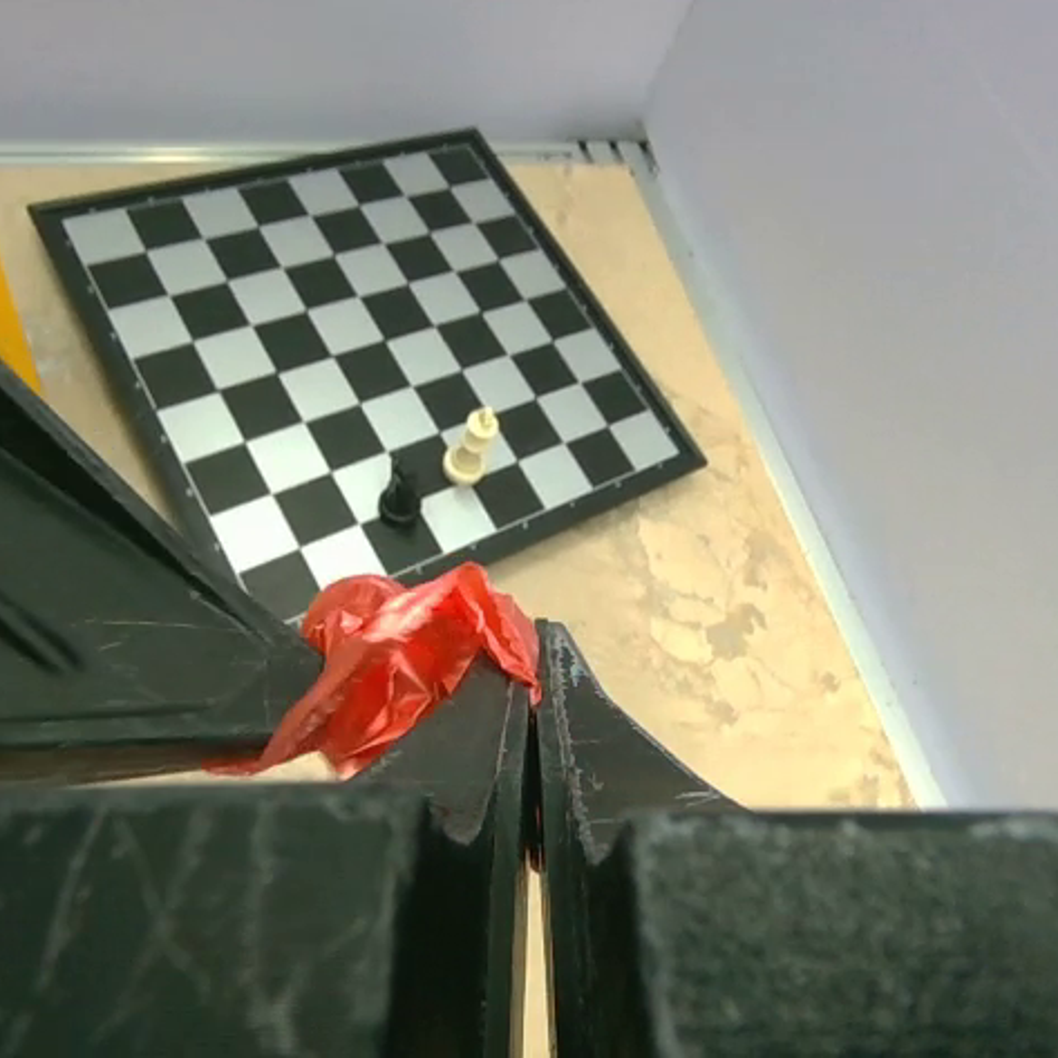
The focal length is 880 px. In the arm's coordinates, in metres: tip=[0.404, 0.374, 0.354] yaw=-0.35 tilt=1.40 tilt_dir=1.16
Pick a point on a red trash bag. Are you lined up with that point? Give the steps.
Red trash bag: at (401, 645)
Where the gripper would land, going straight down: (336, 887)
Offset right in the image ≈ -0.024 m, after correcting for the viewing angle (in raw pixels, the point is right of the landing spot)
Offset up in the image ≈ -0.010 m, after correcting for the viewing angle (in raw pixels, the point is above the landing spot)
Image right, in the arm's axes = (cos(yaw), sin(yaw)) = (cos(-0.35), sin(-0.35)) = (0.939, -0.343)
Image up, in the arm's axes = (-sin(yaw), cos(yaw)) = (0.343, 0.939)
Move = offset right × image right + offset up × image up = -0.024 × (0.939, -0.343) + (-0.010) × (0.343, 0.939) = (-0.026, -0.001) m
Goal = tip + move = (0.404, 0.374) + (-0.026, -0.001) = (0.378, 0.373) m
Distance to move = √((-0.026)² + (-0.001)²) = 0.026 m
Lined up (within 0.02 m)? 0.026 ≥ 0.02, so no
